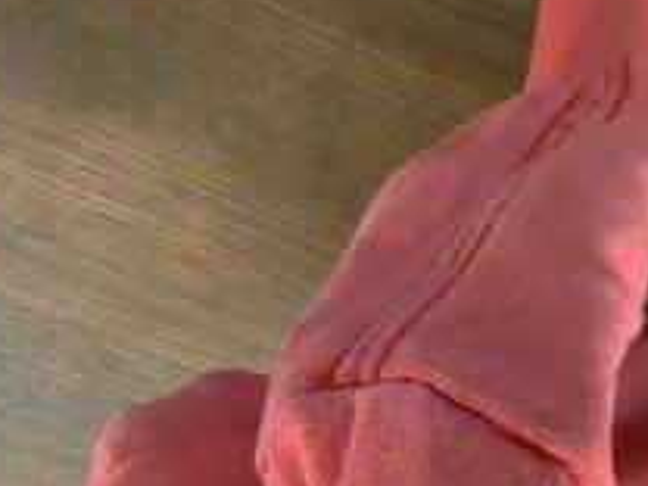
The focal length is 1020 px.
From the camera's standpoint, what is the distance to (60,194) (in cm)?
26.0

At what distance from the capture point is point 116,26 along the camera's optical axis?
254mm

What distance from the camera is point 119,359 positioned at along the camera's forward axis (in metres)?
0.267

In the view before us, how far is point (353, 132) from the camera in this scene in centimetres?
25.8

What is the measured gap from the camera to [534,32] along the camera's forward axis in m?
0.254

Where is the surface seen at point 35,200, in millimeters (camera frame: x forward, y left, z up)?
(261, 70, 10)

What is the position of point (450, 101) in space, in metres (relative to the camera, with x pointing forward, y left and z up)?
(0.256, -0.033, 0.036)

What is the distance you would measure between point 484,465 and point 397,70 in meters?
0.175

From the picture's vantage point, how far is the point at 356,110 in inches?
10.12

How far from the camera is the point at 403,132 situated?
10.13 inches

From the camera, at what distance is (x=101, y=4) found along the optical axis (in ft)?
0.832

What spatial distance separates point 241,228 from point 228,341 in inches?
1.15

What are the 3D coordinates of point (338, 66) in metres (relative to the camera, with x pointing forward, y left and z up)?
(0.256, -0.004, 0.044)

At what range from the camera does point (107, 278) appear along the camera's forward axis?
0.263 meters
